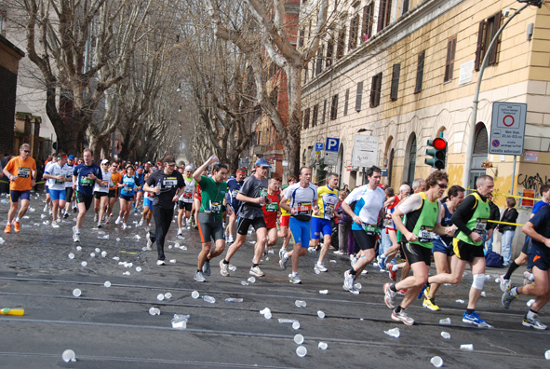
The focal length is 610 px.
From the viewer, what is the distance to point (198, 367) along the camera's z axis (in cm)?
482

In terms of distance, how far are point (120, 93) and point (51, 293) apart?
26.4m

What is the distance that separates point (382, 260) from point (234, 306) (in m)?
5.46

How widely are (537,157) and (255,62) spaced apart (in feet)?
38.0

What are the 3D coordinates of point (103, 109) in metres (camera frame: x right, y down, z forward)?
(-13.42, -5.87, 48.11)

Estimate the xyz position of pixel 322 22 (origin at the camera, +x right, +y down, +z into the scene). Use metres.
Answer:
(1.55, -5.28, 20.09)

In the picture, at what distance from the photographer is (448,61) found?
2022cm

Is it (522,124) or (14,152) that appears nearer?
(522,124)

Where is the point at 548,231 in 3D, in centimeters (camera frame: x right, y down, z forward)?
(332, 57, 745)

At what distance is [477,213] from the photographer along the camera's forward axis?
24.2 feet

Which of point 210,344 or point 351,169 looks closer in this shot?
point 210,344

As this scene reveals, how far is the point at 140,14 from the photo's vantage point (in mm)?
31128

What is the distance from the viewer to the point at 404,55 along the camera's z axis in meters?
24.6

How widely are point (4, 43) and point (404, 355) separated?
1056 inches

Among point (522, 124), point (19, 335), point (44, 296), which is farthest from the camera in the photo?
point (522, 124)

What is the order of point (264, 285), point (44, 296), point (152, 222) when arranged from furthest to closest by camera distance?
point (152, 222) > point (264, 285) > point (44, 296)

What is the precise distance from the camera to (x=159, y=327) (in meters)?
5.95

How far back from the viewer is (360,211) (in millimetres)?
9077

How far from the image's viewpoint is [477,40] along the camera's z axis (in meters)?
18.0

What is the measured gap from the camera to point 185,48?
33.8 m

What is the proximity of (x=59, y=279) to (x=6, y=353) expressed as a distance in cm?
341

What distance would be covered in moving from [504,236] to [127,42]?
18833 millimetres
